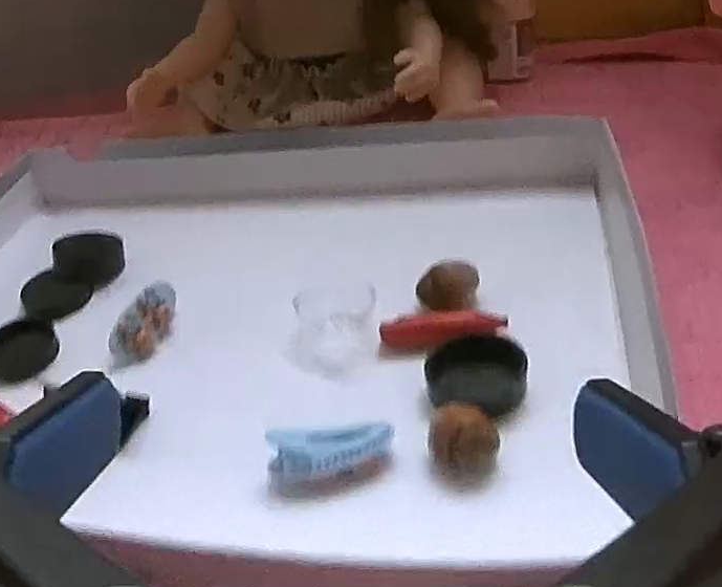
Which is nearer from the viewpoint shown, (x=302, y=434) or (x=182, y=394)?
(x=302, y=434)

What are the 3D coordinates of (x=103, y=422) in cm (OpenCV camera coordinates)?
(-4.3, 2.3, 12.7)

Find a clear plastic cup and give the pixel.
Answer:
(331, 326)

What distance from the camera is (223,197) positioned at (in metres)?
0.385

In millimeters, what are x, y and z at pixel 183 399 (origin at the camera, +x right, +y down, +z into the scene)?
(-63, 39, 276)

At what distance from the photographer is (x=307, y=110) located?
433mm

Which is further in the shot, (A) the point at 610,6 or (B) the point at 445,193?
(A) the point at 610,6

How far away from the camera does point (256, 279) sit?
1.083ft

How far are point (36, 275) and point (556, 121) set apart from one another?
10.02 inches

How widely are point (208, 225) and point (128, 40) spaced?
224 millimetres

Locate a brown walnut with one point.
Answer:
(466, 439)

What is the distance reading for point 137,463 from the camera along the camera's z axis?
25.3 cm

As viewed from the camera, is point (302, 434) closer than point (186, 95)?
Yes

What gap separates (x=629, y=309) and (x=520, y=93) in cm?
22.4

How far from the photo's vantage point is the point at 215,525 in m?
0.230

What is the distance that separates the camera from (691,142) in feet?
1.222

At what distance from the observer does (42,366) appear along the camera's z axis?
29.3 cm

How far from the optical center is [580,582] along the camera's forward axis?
64 millimetres

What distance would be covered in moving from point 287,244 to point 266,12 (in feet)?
0.549
